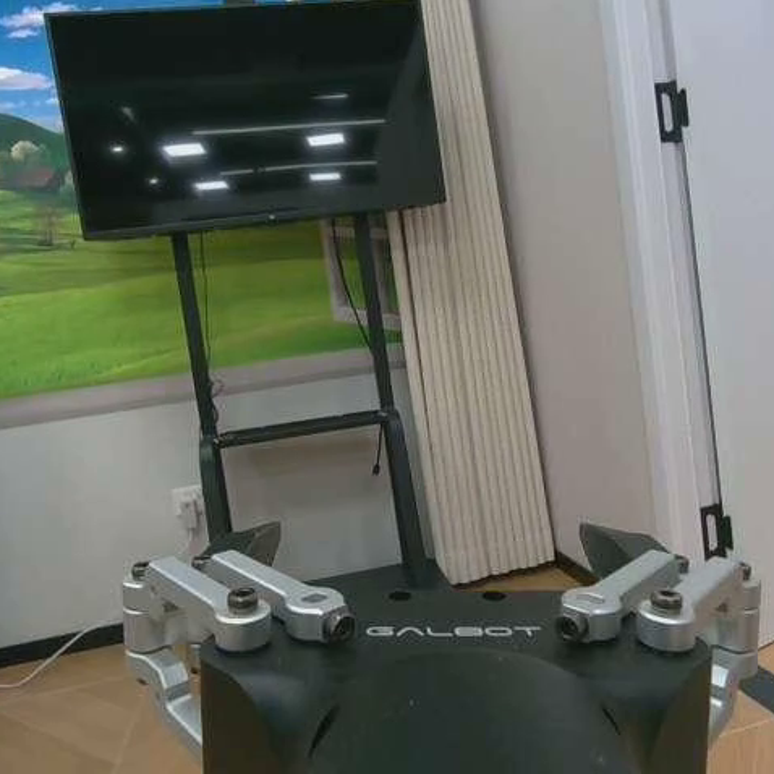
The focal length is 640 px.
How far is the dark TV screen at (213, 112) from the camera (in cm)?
166.2
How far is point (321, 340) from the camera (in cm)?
198.6
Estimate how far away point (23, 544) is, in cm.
183.7
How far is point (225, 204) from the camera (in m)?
1.665
